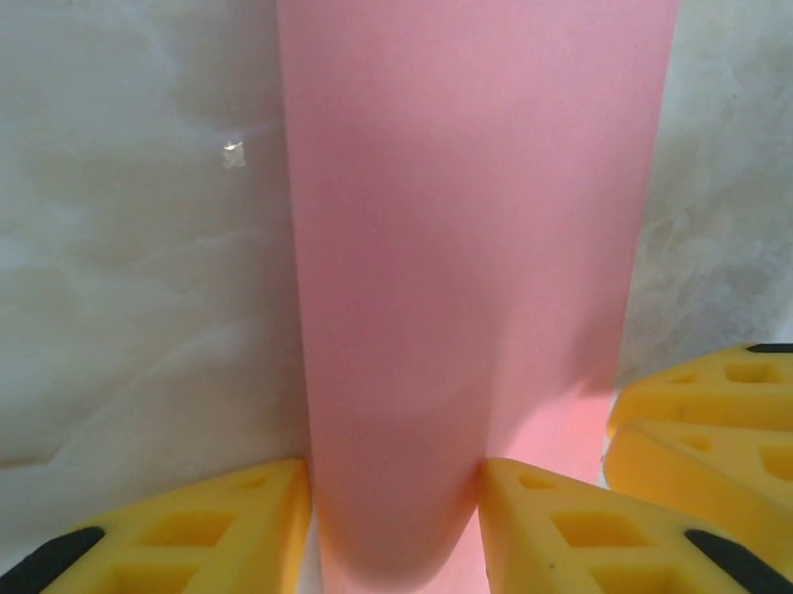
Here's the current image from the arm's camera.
Operator: After a 1 in push forward along its pointing axis, is the end effector still shy of the pink paper at (472, 135)? Write 1 for yes and 0 for no.
Robot: 0
Operator: The pink paper at (472, 135) - up or down from the gripper's centerline in the wrist image?
Robot: up
Operator: Which way is the pink paper at (472, 135), left or right of the gripper jaws?
Robot: right
